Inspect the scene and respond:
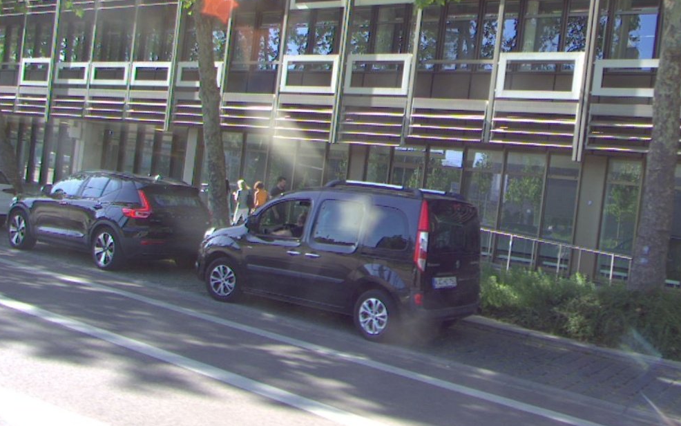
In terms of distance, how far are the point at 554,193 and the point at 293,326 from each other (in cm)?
1868

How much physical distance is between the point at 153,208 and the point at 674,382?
843 cm

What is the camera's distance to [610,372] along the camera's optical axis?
766cm

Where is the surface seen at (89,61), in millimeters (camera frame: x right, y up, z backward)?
(-10455, 6126, -30772)

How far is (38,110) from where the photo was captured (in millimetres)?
32265

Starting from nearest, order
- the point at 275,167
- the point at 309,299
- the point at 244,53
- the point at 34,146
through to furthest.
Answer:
the point at 309,299 < the point at 244,53 < the point at 275,167 < the point at 34,146

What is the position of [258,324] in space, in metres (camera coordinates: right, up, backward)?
(-1.01, -1.37, -8.93)

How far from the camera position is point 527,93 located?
16.6 metres

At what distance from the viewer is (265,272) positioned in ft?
30.7

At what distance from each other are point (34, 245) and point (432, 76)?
11041 mm

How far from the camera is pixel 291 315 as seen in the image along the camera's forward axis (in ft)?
31.4

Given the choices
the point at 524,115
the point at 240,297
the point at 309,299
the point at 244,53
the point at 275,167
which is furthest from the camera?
the point at 275,167

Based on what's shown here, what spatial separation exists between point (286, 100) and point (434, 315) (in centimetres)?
1449

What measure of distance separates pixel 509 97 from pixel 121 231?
386 inches

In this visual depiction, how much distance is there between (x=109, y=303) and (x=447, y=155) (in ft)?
41.6

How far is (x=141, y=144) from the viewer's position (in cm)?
3304

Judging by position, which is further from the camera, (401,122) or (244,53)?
(244,53)

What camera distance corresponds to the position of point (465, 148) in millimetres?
18822

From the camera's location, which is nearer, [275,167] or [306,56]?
[306,56]

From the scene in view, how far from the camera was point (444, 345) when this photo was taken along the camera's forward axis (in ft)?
27.7

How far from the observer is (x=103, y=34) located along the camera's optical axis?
29.7 meters

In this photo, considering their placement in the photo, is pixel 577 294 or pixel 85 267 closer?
pixel 577 294

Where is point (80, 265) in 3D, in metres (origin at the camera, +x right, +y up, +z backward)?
(-4.48, -0.88, -12.69)
